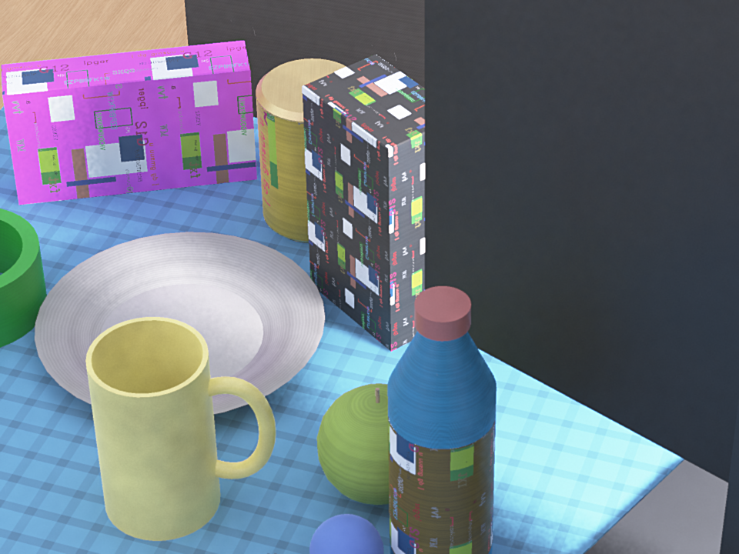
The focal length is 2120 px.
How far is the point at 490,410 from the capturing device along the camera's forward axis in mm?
1151

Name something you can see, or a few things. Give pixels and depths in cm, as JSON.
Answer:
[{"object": "mug", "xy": [164, 428], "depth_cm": 120.2}, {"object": "plate", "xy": [195, 288], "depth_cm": 143.4}]

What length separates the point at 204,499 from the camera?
125.5 cm

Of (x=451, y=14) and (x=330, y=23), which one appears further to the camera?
(x=330, y=23)

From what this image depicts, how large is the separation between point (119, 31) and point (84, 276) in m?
1.433

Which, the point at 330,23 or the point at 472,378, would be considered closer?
the point at 472,378

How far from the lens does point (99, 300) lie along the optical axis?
1.418 m

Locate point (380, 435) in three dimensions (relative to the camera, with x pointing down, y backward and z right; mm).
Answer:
(92, -1234, 6)

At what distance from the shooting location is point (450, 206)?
1.215m

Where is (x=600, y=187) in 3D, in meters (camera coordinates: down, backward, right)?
(-0.048, -1.124, 0.122)

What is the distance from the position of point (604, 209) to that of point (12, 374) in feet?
1.455

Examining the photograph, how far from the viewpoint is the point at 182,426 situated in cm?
120.7

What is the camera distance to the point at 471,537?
1.198 meters

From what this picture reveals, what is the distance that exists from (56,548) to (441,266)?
11.10 inches

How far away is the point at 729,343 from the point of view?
111.7 centimetres

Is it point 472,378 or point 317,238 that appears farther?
point 317,238

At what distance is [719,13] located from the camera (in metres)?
1.010

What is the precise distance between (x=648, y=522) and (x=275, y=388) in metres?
0.251
